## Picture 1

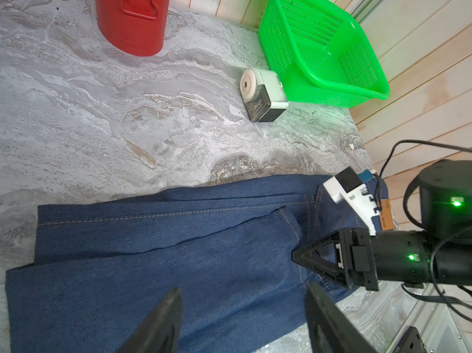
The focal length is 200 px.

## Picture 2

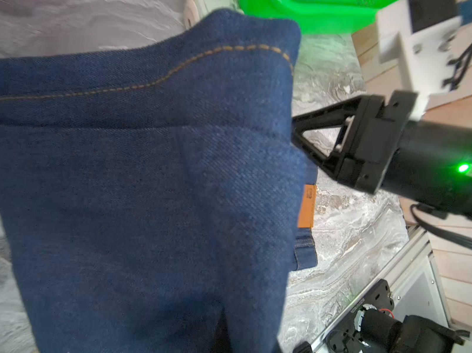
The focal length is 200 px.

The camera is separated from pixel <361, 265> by 41.2 centimetres.
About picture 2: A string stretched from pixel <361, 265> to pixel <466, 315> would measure 40.2 centimetres.
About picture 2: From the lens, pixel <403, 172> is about 13.4 centimetres away.
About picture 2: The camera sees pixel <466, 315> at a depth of 50.1 centimetres.
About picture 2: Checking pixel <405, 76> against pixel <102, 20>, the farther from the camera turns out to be pixel <102, 20>.
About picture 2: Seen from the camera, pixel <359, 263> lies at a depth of 41.1 centimetres.
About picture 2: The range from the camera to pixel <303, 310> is 34.4 centimetres.
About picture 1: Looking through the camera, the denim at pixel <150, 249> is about 22.9 centimetres away.
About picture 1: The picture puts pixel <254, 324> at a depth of 24.5 centimetres.
